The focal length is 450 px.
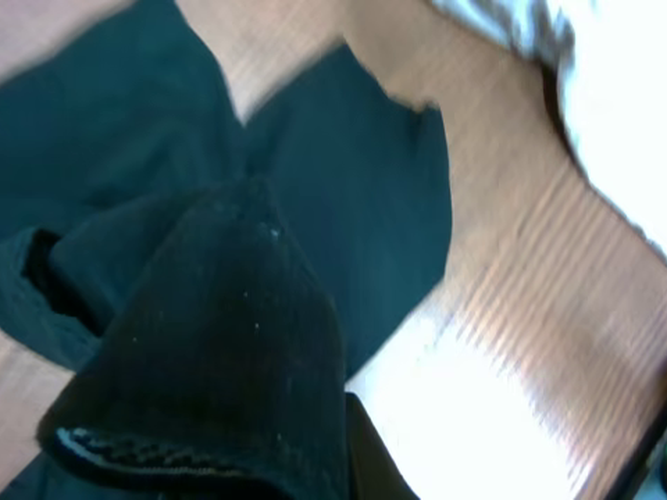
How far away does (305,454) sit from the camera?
0.210ft

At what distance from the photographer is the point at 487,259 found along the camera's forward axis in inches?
15.51

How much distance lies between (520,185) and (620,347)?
0.172 meters

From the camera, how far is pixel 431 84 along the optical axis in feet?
1.315

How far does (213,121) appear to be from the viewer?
0.365 meters

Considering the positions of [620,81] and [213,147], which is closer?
[213,147]

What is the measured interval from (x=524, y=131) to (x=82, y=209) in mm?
376

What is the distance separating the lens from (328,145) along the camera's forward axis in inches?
14.50

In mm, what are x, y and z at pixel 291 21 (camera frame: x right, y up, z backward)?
(-37, 197, -387)

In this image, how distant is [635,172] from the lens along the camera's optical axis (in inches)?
16.09

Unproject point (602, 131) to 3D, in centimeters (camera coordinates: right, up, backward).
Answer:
(23.4, 10.4, -39.6)

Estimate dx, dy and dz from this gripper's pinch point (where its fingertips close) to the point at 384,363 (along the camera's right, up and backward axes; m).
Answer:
(0.045, -0.059, -0.278)

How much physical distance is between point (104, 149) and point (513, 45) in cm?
35.8

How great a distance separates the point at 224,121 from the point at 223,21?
90 mm

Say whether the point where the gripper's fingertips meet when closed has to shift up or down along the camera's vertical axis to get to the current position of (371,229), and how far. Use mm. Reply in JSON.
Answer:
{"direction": "up", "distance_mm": 50}

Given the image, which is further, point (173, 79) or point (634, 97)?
point (634, 97)

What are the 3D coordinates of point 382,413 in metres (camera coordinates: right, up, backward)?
(0.040, -0.134, -0.370)

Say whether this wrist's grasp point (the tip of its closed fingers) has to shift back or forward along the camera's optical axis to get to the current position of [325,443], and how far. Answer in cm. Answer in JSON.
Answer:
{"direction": "back", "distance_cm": 2.8}

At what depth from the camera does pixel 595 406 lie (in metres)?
0.398

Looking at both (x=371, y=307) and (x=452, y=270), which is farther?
(x=452, y=270)

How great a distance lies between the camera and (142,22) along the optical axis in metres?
0.366

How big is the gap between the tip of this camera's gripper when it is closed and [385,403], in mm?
294

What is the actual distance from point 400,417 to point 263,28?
1.139 ft

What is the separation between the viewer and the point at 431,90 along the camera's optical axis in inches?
15.76

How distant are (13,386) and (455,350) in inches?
13.69
